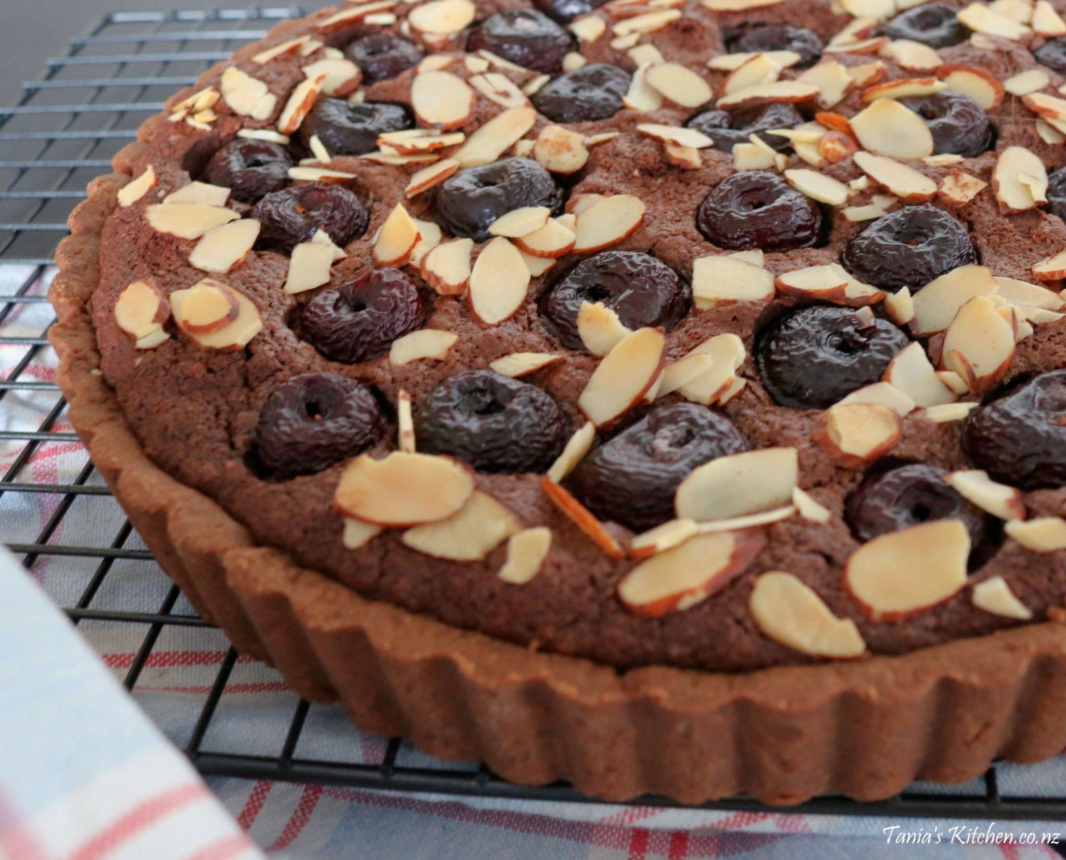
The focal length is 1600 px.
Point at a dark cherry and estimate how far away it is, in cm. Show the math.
Location: (652, 462)
Edge pixels: (584, 503), (725, 418)
Apparent span = sqrt((725 - 584)^2 + (503 - 418)^2) = 165 px
Physical span ≈ 2.1 cm
Depth = focal length * physical span / apparent span = 1600 * 2.1 / 165 = 20.4 cm
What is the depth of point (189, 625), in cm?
23.1
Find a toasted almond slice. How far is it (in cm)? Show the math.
Location: (687, 572)
Edge pixels: (623, 602), (762, 539)
Apparent span = sqrt((762 - 623)^2 + (602 - 539)^2) = 153 px
Physical span ≈ 1.9 cm
Depth = focal length * physical span / apparent span = 1600 * 1.9 / 153 = 19.9 cm
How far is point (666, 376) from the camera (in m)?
0.220
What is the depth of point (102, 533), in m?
0.257
